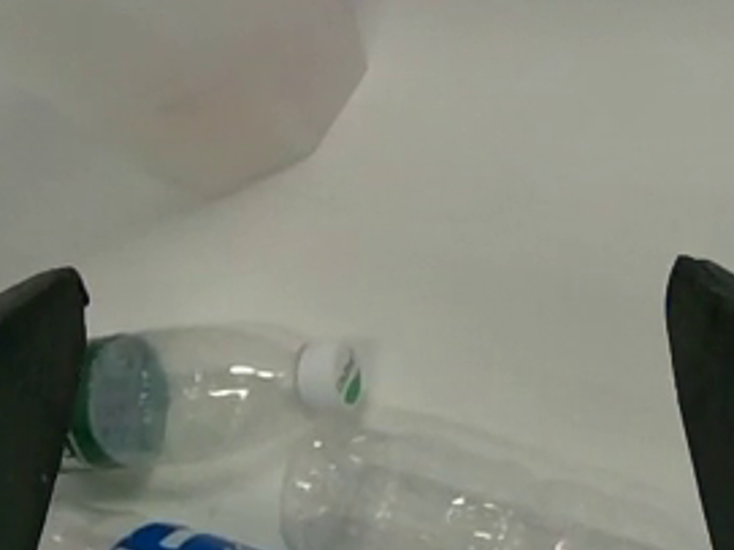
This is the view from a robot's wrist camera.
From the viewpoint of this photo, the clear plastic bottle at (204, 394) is 20 inches away.
